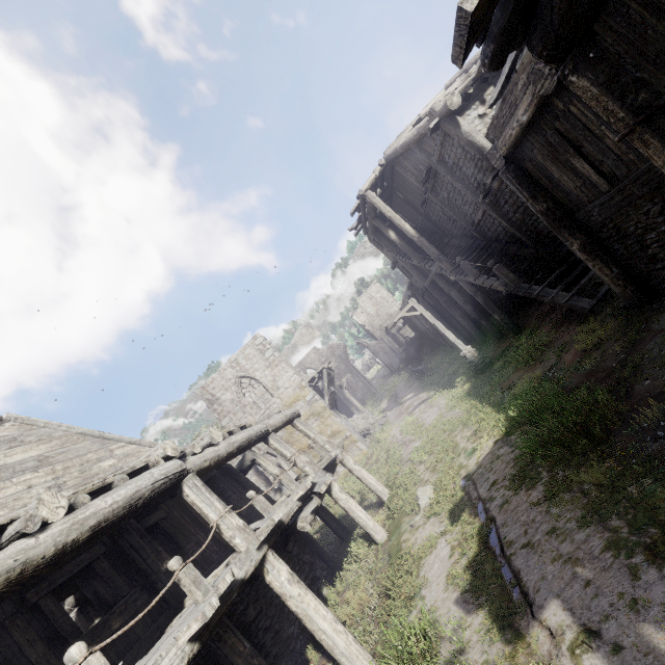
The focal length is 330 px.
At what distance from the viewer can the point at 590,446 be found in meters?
5.32

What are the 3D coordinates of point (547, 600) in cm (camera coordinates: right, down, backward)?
(247, 308, -382)

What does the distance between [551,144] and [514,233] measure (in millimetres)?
7258

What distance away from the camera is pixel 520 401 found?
26.7 ft

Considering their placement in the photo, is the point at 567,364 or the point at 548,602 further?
the point at 567,364

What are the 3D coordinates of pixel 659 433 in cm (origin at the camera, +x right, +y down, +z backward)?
(429, 133, -437)

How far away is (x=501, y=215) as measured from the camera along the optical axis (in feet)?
44.0

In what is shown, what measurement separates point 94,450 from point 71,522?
4776 mm

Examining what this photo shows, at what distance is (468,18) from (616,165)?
17.4 ft

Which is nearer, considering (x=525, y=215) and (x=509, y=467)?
(x=509, y=467)

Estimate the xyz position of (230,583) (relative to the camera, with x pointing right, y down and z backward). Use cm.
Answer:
(-158, 387, -513)

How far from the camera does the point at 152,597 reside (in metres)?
6.50

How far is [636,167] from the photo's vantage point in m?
5.76

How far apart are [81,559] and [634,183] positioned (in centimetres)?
1224

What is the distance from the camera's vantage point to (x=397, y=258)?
70.2ft

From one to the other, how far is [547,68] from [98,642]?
1208 centimetres

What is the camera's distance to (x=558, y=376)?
339 inches

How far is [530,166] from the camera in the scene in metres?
7.73

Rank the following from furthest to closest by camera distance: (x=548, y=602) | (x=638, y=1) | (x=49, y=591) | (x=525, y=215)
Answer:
1. (x=525, y=215)
2. (x=49, y=591)
3. (x=638, y=1)
4. (x=548, y=602)

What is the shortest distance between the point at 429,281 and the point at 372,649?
667 inches

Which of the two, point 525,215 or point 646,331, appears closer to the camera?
point 646,331

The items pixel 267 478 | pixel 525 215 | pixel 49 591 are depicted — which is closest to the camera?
pixel 49 591

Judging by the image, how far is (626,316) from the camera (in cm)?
809
